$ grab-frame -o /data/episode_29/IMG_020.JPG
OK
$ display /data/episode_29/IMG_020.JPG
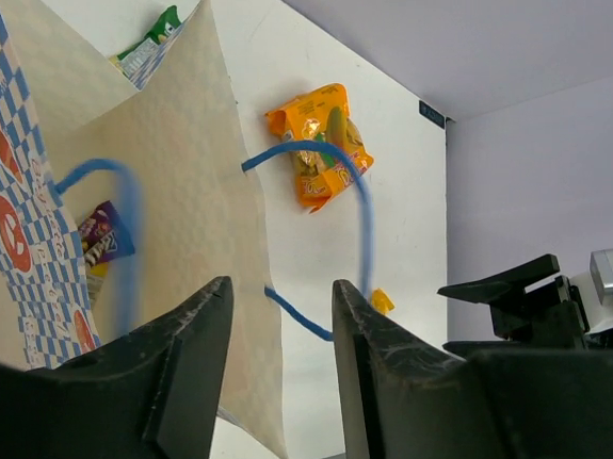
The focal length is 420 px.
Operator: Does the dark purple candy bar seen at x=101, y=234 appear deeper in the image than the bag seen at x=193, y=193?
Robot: Yes
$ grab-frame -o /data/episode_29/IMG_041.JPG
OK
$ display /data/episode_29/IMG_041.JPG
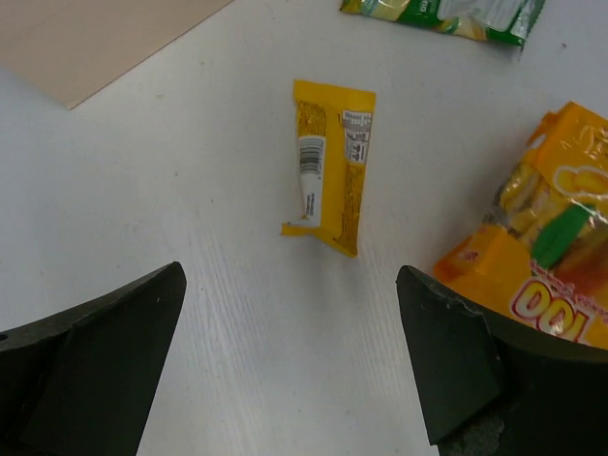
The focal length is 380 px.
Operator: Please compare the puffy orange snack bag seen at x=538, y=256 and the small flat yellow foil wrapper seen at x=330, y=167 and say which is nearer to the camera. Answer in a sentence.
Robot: Comparing the puffy orange snack bag seen at x=538, y=256 with the small flat yellow foil wrapper seen at x=330, y=167, the nearer to the camera is the puffy orange snack bag.
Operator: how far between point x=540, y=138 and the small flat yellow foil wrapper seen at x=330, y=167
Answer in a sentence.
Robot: The small flat yellow foil wrapper seen at x=330, y=167 lies at a distance from point x=540, y=138 of about 142 mm.
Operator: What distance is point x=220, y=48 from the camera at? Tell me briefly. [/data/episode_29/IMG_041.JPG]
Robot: Point x=220, y=48 lies at roughly 316 mm from the camera.
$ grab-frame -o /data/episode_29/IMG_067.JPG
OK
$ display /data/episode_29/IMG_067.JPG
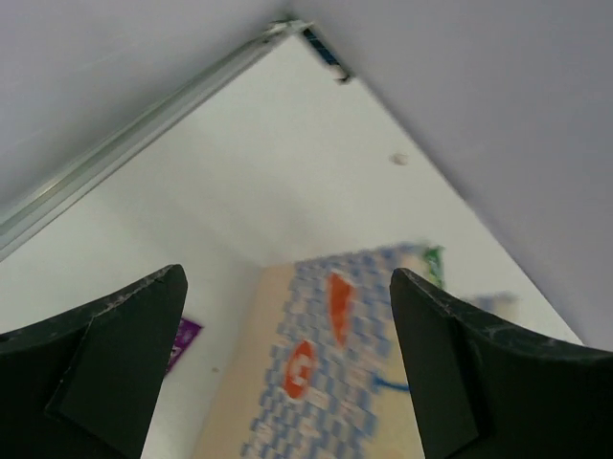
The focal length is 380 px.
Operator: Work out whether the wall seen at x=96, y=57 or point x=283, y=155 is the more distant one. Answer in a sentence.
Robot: When the wall seen at x=96, y=57 and point x=283, y=155 are compared by camera distance, the farther is point x=283, y=155.
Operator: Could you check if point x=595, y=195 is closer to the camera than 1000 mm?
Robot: Yes
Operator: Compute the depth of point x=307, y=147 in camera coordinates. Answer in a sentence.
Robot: Relative to the camera, point x=307, y=147 sits at a depth of 567 mm.
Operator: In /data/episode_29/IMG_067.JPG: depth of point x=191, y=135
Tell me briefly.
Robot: The camera sees point x=191, y=135 at a depth of 497 mm.
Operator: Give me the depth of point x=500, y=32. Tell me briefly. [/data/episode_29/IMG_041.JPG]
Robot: In camera coordinates, point x=500, y=32 has a depth of 282 mm.
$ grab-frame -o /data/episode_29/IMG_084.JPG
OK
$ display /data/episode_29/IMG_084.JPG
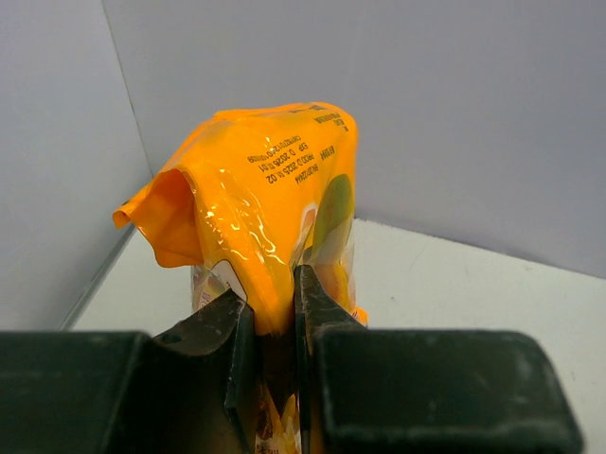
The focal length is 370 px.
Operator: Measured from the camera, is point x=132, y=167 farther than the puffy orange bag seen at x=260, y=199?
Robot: Yes
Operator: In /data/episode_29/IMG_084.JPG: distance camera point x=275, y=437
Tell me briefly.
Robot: In camera coordinates, point x=275, y=437 has a depth of 116 mm.
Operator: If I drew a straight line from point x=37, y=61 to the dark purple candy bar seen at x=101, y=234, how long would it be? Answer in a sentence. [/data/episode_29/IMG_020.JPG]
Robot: The distance from point x=37, y=61 to the dark purple candy bar seen at x=101, y=234 is 237 mm.
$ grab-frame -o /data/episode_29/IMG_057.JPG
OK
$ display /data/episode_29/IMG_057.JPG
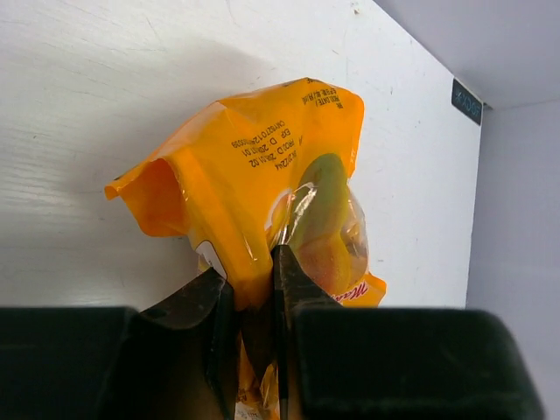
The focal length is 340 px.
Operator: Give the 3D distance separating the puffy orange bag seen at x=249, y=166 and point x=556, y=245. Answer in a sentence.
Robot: The segment joining the puffy orange bag seen at x=249, y=166 and point x=556, y=245 has a length of 544 mm.
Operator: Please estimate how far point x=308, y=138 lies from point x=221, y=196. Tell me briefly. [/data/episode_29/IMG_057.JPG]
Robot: The distance from point x=308, y=138 to point x=221, y=196 is 59 mm.
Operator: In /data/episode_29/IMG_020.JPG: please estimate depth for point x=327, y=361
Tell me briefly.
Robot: The depth at point x=327, y=361 is 653 mm.
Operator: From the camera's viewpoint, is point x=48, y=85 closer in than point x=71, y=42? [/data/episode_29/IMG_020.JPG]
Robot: No
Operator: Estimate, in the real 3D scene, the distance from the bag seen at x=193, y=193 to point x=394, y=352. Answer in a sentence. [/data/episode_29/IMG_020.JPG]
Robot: The distance separating the bag seen at x=193, y=193 and point x=394, y=352 is roughly 246 mm.
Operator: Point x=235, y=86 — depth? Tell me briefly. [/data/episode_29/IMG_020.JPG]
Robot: Point x=235, y=86 is at a depth of 589 mm.
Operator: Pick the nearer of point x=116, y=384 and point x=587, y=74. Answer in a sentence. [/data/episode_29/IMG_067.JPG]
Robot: Of point x=116, y=384 and point x=587, y=74, the camera is closer to point x=116, y=384.
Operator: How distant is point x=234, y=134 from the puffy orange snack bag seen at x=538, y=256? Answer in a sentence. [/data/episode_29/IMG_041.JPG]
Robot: In the real scene, the puffy orange snack bag seen at x=538, y=256 and point x=234, y=134 are separated by 237 mm, point to point.
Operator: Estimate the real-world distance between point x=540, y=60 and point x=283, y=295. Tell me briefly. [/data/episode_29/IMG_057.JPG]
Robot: As the crow flies, point x=540, y=60 to point x=283, y=295 is 469 mm.
